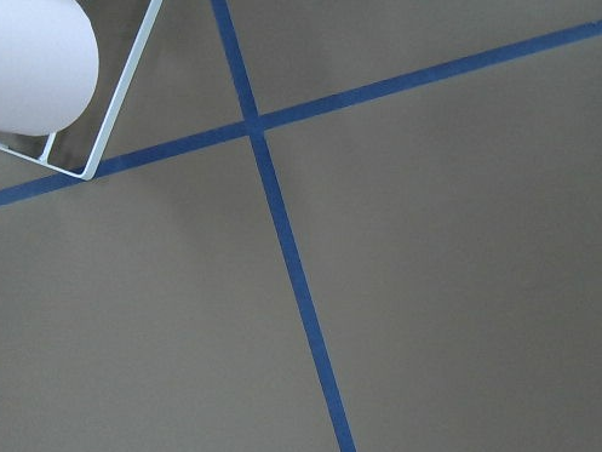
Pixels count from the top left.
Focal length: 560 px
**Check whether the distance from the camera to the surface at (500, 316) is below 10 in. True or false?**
false

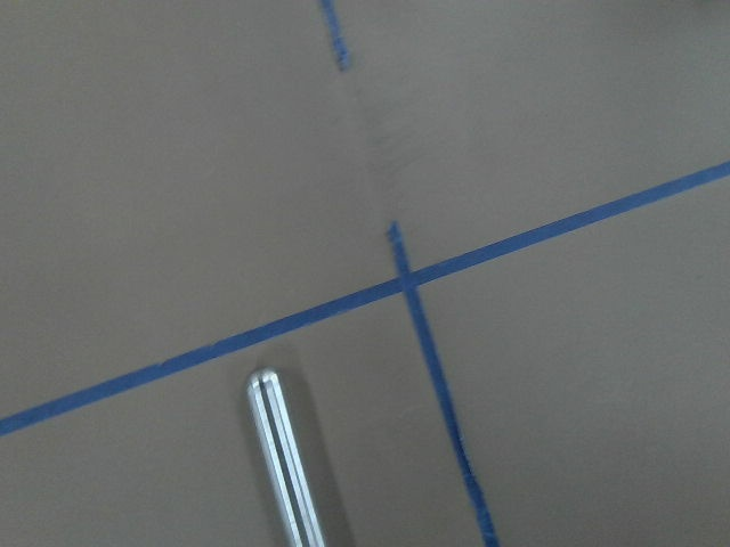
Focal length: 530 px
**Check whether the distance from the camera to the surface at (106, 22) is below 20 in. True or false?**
true

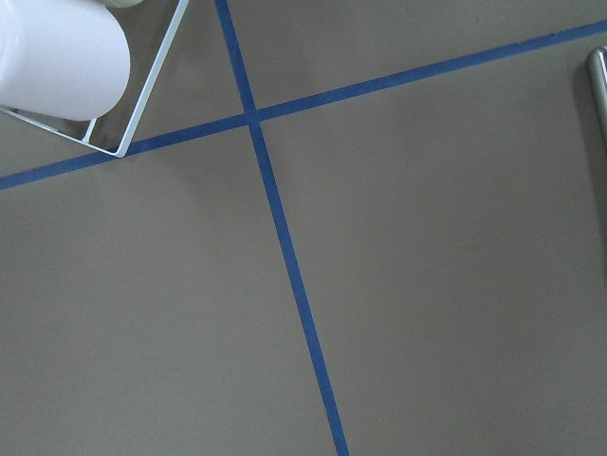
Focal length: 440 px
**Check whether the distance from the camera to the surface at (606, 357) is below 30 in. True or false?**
true

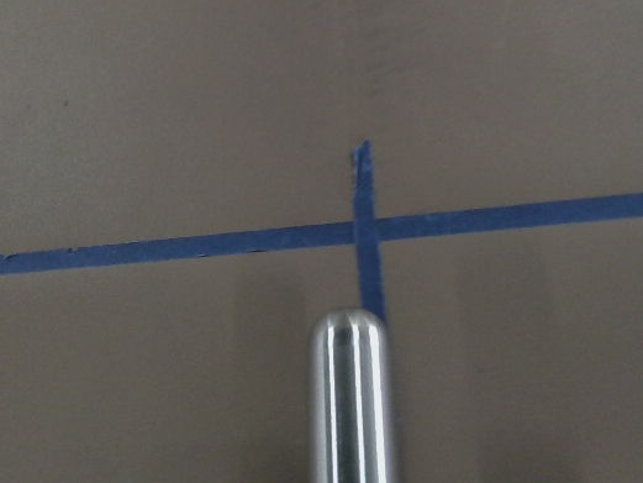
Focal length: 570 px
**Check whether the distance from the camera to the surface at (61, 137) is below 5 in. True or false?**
false

